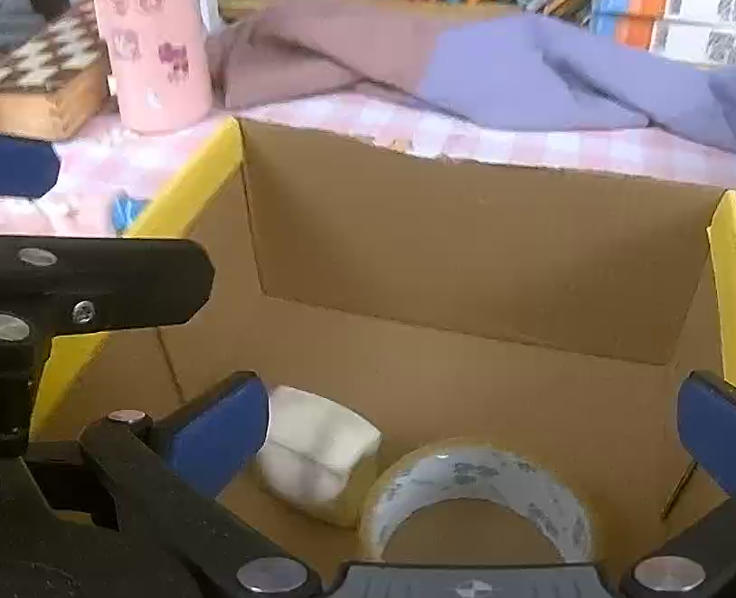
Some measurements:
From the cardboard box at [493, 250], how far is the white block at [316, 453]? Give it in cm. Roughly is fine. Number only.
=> 13
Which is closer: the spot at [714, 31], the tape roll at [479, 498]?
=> tape roll at [479, 498]
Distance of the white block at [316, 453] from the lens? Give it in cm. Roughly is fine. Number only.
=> 27
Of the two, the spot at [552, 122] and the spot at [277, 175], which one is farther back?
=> spot at [552, 122]
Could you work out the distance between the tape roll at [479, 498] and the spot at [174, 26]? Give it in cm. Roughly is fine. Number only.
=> 41
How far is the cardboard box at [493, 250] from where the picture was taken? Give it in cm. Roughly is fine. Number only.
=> 32
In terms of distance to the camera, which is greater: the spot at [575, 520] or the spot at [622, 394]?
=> spot at [622, 394]
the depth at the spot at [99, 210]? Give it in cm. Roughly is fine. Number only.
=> 43
